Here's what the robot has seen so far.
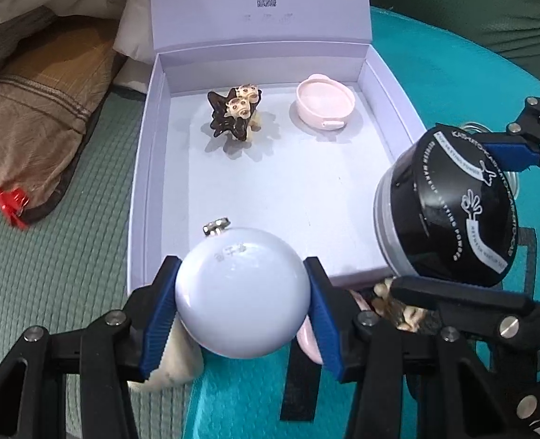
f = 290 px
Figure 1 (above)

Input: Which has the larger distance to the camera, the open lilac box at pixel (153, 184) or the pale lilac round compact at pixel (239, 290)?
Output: open lilac box
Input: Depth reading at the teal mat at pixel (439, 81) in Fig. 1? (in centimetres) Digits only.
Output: 34.3
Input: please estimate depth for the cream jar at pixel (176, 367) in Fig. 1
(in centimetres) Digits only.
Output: 14.7
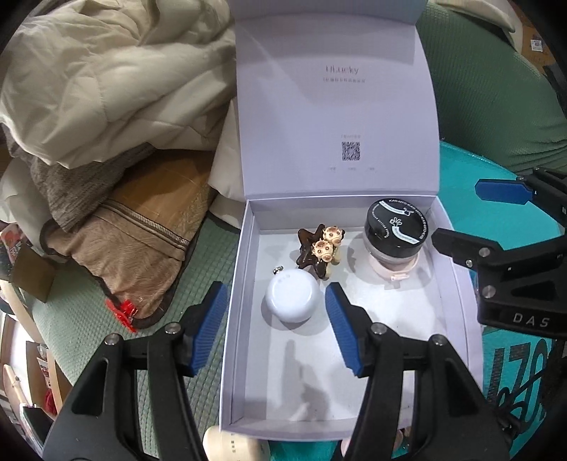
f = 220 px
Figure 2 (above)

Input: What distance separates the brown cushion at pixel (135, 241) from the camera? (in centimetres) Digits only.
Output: 24.9
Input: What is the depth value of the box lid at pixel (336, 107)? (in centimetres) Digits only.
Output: 20.4
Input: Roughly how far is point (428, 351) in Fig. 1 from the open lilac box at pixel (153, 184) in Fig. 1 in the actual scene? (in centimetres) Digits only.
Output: 20.6
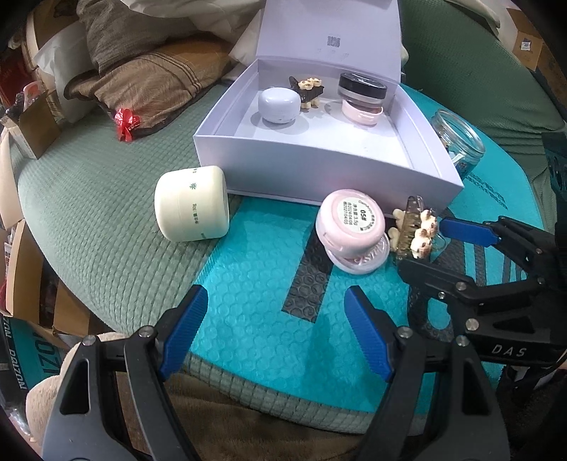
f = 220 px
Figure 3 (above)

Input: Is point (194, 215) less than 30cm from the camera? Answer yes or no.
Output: yes
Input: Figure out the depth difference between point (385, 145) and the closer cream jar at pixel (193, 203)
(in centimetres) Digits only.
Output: 10.2
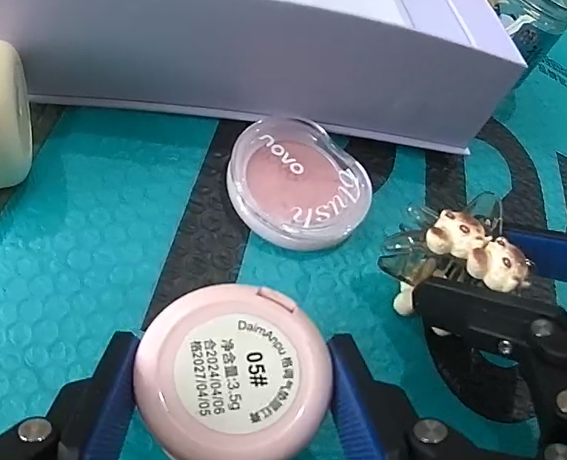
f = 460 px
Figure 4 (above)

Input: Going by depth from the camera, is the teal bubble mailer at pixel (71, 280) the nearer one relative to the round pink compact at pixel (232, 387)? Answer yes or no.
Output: no
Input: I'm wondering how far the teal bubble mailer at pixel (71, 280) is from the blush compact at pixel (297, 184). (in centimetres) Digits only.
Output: 9.0
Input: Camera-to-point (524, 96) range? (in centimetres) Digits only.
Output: 26.9
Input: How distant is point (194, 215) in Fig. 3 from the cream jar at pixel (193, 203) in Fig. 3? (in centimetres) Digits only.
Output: 0.8
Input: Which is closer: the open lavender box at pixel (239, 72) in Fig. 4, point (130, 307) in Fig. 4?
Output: point (130, 307) in Fig. 4
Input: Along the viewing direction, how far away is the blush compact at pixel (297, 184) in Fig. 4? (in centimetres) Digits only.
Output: 17.1
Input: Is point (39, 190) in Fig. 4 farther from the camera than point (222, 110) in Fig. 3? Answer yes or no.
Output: no
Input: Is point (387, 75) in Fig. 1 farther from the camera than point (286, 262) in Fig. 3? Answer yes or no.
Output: yes
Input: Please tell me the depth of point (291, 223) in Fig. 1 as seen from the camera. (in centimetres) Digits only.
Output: 23.4
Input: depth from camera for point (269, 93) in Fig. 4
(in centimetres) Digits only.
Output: 17.5
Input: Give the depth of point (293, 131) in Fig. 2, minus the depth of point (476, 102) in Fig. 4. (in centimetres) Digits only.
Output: 4.0
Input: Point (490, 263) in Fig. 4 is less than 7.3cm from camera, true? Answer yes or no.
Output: no
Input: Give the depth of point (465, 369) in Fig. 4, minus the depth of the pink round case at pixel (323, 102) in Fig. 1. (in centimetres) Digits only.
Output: -10.3
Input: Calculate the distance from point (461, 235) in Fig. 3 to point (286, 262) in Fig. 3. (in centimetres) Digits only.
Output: 16.1
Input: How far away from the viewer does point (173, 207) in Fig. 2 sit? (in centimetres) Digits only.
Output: 27.7
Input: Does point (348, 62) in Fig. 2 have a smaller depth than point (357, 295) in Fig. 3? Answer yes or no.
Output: no
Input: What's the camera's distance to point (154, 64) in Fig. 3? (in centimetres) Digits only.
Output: 20.8
